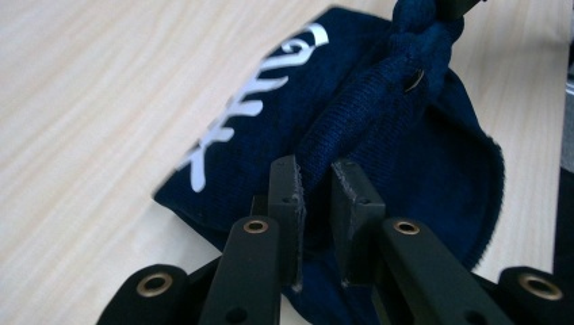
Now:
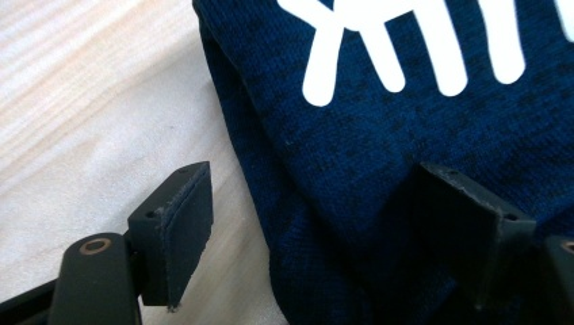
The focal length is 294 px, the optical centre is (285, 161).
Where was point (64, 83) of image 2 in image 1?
[116, 198]
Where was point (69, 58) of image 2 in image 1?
[117, 183]
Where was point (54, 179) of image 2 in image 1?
[118, 253]
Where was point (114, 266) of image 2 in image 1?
on the gripper
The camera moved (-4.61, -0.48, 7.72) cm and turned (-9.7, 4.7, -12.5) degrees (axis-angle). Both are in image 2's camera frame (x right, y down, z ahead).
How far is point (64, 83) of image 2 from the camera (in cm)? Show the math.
In image 1: (116, 198)
Lens distortion: small
Without the rotation = (116, 198) rotated by (9.7, -4.7, 12.5) degrees = (83, 107)
Shift in y = 107 − 83 = 24 px
Pixels from centre = 107 − 161 = -54 px
Depth = (focal length × move down − pixels from centre × move ahead) ÷ shift = (294 × (-0.48) − (-54) × 7.72) ÷ 24 = (-141.12 − (-416.88)) ÷ 24 = 275.76 ÷ 24 = 11.5 cm
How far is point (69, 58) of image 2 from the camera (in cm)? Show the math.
In image 1: (117, 183)
Lens distortion: small
Without the rotation = (117, 183) rotated by (9.7, -4.7, 12.5) degrees = (86, 91)
Shift in y = 91 − 58 = 33 px
Pixels from centre = 91 − 161 = -70 px
Depth = (focal length × move down − pixels from centre × move ahead) ÷ shift = (294 × (-0.48) − (-70) × 7.72) ÷ 33 = (-141.12 − (-540.4)) ÷ 33 = 399.28 ÷ 33 = 12.1 cm
